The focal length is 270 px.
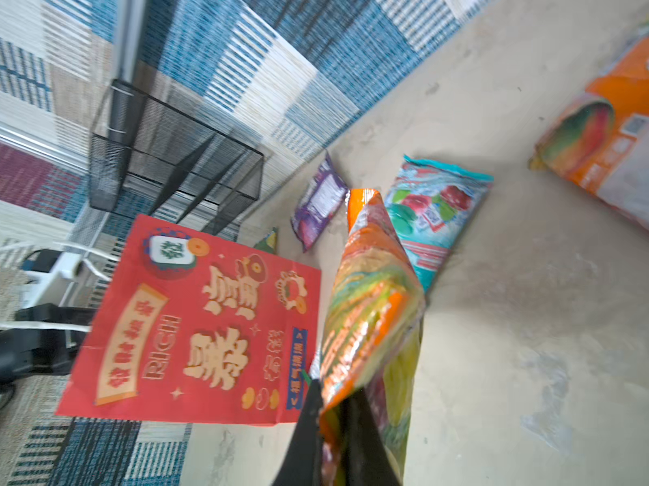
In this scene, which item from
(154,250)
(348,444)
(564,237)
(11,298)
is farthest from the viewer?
(11,298)

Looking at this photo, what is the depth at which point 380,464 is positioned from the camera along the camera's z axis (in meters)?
0.060

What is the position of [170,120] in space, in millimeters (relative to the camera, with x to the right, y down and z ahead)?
(-354, -267, 645)

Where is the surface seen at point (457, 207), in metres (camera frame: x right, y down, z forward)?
(0.134, -0.033, 0.270)

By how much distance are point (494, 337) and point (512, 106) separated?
226 millimetres

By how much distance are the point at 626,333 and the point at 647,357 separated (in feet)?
0.048

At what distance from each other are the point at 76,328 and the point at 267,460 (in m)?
0.314

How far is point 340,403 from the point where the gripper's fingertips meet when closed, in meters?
0.025

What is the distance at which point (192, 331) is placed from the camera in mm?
304

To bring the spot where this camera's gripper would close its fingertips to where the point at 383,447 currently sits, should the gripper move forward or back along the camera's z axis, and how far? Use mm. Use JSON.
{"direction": "back", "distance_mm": 30}

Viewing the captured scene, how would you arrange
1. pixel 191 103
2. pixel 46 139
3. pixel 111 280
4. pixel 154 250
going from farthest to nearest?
pixel 46 139
pixel 191 103
pixel 154 250
pixel 111 280

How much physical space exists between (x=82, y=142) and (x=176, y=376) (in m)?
0.753

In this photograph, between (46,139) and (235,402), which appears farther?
(46,139)

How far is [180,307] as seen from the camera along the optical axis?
0.302 meters

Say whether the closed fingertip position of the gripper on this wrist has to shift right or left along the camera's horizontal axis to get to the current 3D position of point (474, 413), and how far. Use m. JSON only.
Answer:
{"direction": "right", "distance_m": 0.122}

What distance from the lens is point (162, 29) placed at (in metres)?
0.476

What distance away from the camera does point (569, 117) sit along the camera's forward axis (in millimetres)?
215

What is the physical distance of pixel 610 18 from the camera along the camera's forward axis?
9.25 inches

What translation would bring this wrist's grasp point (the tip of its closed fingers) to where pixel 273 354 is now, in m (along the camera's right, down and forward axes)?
(-0.068, 0.089, 0.271)

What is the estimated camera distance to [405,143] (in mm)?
402

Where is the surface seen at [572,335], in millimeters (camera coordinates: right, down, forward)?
(179, 62, 192)

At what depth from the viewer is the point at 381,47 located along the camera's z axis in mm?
460

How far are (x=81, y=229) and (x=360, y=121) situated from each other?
74.5cm

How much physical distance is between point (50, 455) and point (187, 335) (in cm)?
65.4

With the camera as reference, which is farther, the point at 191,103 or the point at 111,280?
the point at 191,103

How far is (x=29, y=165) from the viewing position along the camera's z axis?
73.3 cm

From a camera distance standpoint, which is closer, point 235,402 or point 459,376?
point 459,376
